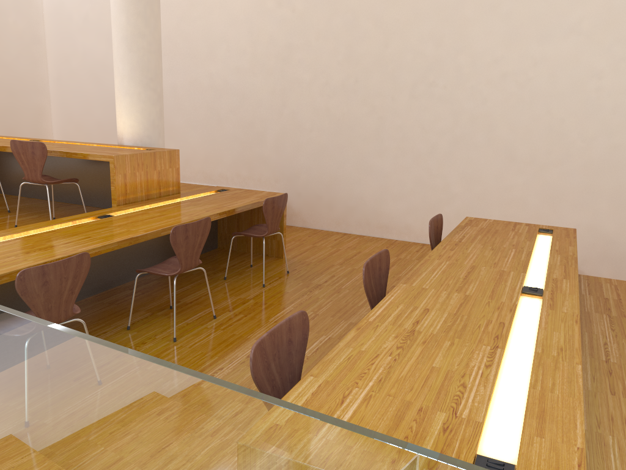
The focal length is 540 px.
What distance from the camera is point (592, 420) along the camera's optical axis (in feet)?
6.58

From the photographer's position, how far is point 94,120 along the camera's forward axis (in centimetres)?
737

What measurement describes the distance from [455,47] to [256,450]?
4880mm

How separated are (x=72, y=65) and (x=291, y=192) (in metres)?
3.66

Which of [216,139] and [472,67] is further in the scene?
[216,139]

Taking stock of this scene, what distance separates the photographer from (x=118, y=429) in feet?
4.73

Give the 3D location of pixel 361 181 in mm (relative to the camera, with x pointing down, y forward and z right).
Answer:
(-585, 5925, 531)

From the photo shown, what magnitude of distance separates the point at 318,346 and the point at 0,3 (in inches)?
253

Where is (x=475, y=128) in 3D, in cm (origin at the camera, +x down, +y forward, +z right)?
(-105, 531, 160)

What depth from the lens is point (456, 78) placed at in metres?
5.30

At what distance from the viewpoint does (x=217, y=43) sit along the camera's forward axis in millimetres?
6339

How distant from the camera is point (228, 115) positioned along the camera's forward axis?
646 cm

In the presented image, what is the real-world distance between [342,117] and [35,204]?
322cm

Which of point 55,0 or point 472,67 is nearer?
point 472,67

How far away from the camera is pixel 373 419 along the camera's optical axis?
1.41 meters

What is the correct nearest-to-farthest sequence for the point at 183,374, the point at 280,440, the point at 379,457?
the point at 379,457, the point at 280,440, the point at 183,374

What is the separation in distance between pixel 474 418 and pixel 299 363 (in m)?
0.65

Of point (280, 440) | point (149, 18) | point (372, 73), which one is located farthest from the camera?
point (372, 73)

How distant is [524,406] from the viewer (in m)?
1.53

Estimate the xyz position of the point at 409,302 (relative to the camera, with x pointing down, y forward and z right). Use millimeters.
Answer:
(282, 2261, 404)

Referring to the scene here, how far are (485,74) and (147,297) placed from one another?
369 cm

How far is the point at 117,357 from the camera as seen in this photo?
1388 mm
